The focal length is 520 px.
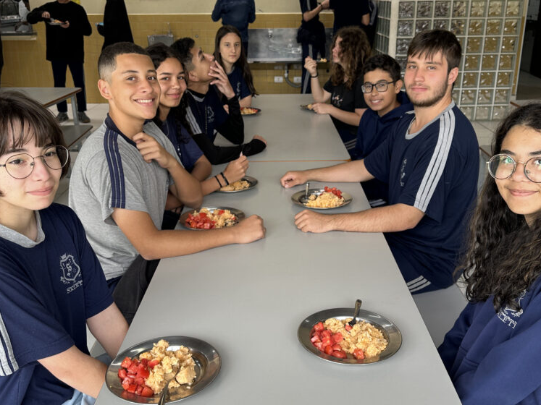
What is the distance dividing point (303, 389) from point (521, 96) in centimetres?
824

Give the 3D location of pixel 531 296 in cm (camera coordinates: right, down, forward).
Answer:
(59, 21, 117)

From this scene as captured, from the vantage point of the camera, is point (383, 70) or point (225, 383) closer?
point (225, 383)

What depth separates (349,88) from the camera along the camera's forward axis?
406 centimetres

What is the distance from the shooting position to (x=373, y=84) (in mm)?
3270

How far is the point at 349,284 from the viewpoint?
1.62m

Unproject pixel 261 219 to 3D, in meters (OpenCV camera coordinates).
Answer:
(-0.03, 0.06, 1.97)

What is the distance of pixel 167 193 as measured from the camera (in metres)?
2.43

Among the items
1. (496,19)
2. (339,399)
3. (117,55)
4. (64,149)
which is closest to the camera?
(339,399)

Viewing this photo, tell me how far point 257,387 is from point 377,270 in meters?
0.68

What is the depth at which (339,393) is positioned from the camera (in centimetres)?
116

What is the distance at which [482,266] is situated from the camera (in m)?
1.43

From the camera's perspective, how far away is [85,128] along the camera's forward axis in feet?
17.8

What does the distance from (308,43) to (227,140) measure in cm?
417

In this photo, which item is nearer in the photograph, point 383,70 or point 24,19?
point 383,70

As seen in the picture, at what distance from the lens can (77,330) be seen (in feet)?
5.02

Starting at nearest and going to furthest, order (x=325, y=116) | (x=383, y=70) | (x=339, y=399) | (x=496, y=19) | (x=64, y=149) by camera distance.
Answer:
1. (x=339, y=399)
2. (x=64, y=149)
3. (x=383, y=70)
4. (x=325, y=116)
5. (x=496, y=19)

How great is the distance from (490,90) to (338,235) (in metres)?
5.26

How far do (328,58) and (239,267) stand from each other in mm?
6176

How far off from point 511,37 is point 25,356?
6398 millimetres

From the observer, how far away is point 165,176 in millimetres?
2279

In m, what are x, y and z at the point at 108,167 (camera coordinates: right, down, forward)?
(-0.57, -0.12, 1.85)

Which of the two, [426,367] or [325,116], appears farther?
[325,116]
